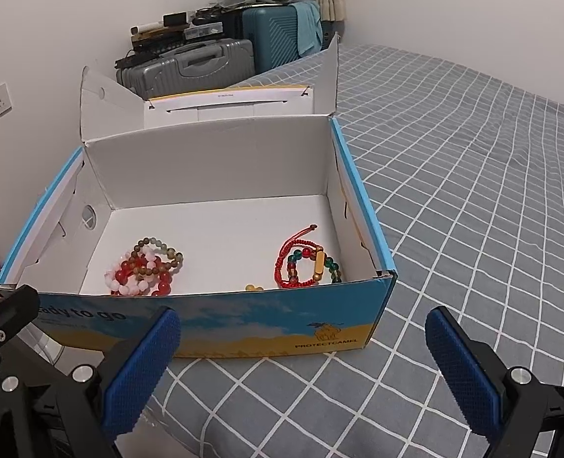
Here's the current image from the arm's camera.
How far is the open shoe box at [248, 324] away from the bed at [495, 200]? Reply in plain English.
Somewhere around 0.446 meters.
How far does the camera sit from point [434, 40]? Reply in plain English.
Around 0.936 meters.
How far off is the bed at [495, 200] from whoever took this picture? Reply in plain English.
About 0.415 meters.
